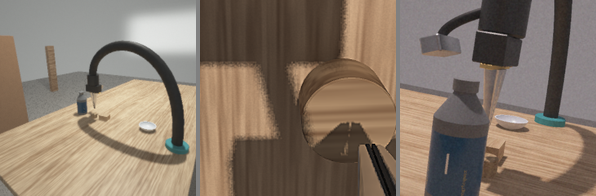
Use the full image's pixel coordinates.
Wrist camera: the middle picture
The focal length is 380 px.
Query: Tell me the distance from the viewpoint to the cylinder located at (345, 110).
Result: around 0.157 m
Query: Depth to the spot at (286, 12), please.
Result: around 0.164 m
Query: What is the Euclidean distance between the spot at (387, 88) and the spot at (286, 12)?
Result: around 0.060 m
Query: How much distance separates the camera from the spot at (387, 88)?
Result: around 0.181 m
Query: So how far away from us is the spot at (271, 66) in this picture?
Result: around 0.175 m
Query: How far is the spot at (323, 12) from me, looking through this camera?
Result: around 0.165 m
